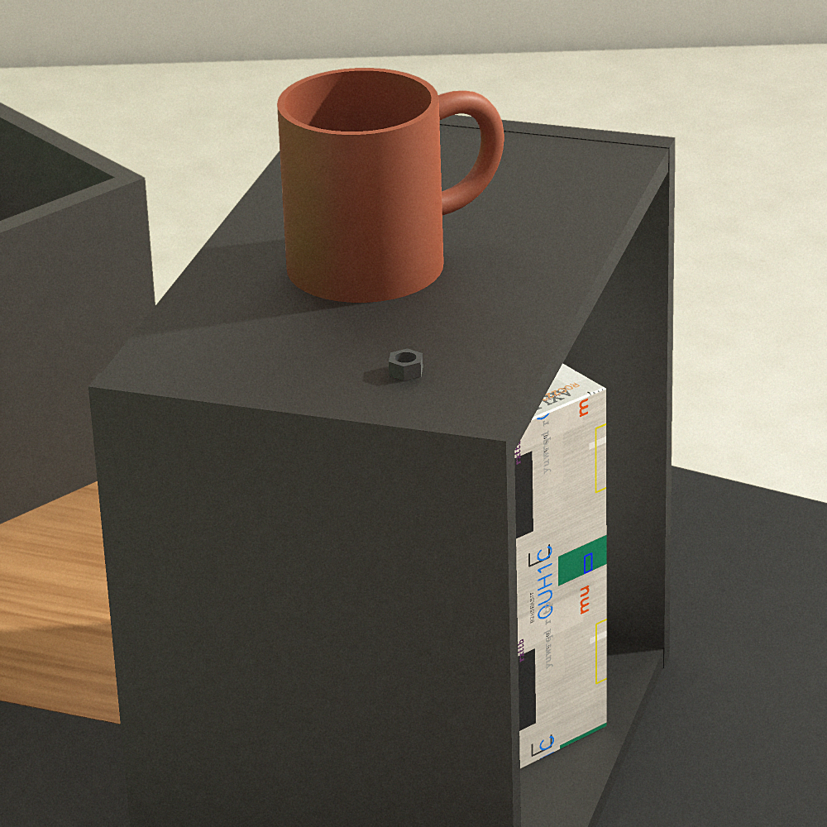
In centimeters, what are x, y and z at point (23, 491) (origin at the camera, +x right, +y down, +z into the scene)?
(-21.2, 4.3, 171.3)

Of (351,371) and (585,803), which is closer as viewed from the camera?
(351,371)

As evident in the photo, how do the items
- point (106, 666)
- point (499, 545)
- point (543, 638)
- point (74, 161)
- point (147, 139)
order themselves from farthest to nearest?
point (147, 139), point (74, 161), point (106, 666), point (543, 638), point (499, 545)

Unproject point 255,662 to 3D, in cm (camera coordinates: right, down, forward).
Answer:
(-6.5, 10.3, 129.8)

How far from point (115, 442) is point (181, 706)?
127mm

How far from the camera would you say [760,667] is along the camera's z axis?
1571mm

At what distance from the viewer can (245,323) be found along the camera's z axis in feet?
4.256

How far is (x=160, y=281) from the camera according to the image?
3965 mm

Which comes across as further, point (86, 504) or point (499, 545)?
point (86, 504)

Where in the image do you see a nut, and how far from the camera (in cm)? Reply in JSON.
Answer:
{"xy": [405, 365], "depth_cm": 124.9}

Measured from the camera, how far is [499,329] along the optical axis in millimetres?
1286

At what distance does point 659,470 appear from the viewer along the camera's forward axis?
151.6 cm

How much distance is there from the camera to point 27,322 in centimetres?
167.1

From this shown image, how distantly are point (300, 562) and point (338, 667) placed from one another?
0.166 feet

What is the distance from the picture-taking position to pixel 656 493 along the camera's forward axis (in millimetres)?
1523

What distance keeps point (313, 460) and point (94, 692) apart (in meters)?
0.371

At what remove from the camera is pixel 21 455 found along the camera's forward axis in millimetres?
1702

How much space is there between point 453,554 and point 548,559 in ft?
0.668
